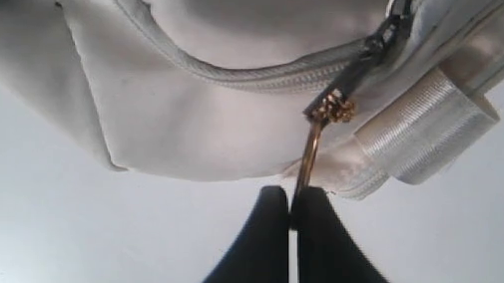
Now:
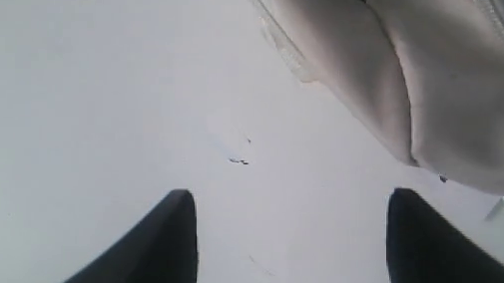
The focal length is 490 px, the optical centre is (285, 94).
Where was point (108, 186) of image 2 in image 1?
[83, 223]
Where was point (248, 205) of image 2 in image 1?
[210, 202]
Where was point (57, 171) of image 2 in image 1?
[35, 223]
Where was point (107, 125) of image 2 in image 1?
[61, 168]
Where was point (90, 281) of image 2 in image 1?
on the gripper
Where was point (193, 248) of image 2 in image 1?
on the gripper
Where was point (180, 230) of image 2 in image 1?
on the gripper
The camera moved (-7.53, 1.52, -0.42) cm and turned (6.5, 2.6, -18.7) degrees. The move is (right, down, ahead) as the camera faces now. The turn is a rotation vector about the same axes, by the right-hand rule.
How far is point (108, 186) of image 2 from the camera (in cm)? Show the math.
Same point in image 1: (83, 223)
Lens distortion: small
Corrected for the turn = (83, 223) rotated by (-6.5, -2.6, 18.7) degrees = (9, 207)
Shift in x = 9 - 108 = -99 px
Pixels from centre = 9 - 285 = -276 px
Depth = (focal length * move right - pixels from centre * move ahead) / shift = (490 * (-7.53) - (-276) * (-0.42)) / (-99) = (-3689.7 - 115.92) / (-99) = -3805.62 / (-99) = 38.4 cm
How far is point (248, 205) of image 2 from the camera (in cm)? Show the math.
Same point in image 1: (210, 202)
Lens distortion: small
Corrected for the turn = (210, 202) rotated by (-6.5, -2.6, 18.7) degrees = (144, 227)
Shift in x = 144 - 248 = -104 px
Pixels from centre = 144 - 285 = -141 px
Depth = (focal length * move right - pixels from centre * move ahead) / shift = (490 * (-7.53) - (-141) * (-0.42)) / (-104) = (-3689.7 - 59.22) / (-104) = -3748.92 / (-104) = 36.0 cm
